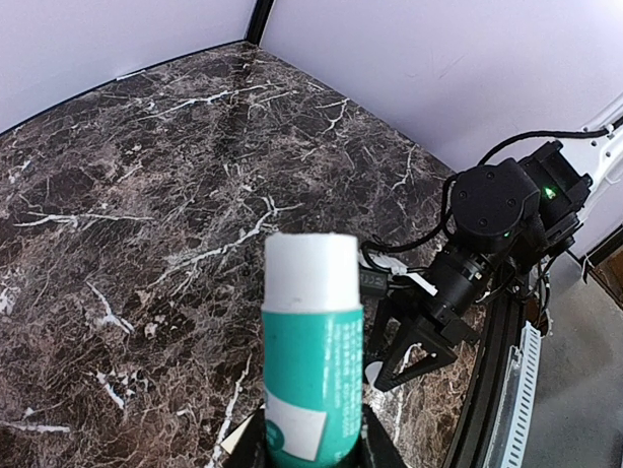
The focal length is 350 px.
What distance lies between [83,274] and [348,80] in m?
0.703

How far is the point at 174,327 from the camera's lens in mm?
304

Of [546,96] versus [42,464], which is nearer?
[42,464]

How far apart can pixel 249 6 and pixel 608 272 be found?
1361 mm

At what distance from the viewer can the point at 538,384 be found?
41.2cm

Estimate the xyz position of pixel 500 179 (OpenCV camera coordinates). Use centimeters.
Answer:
(14.4, -4.2, 23.7)

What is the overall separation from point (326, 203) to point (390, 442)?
421 mm

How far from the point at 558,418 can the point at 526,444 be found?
0.098 meters

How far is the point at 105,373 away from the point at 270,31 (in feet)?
2.757

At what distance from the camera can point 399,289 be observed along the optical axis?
321 millimetres

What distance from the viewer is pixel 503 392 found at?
15.15 inches

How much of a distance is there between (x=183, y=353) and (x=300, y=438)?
0.262 m

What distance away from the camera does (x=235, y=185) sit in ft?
1.451

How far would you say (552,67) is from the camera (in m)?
0.520

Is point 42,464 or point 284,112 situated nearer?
point 42,464

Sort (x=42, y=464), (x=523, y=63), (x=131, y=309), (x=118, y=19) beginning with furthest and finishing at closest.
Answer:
(x=523, y=63)
(x=118, y=19)
(x=131, y=309)
(x=42, y=464)

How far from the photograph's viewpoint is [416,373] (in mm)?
298

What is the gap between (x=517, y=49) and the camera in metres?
0.539

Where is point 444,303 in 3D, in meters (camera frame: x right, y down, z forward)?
(0.115, 0.059, 0.282)

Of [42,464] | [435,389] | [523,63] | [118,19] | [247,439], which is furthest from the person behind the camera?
[523,63]

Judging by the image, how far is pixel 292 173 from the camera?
0.495 m

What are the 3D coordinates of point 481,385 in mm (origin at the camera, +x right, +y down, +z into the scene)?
(219, 193, 383)

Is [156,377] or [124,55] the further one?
[124,55]
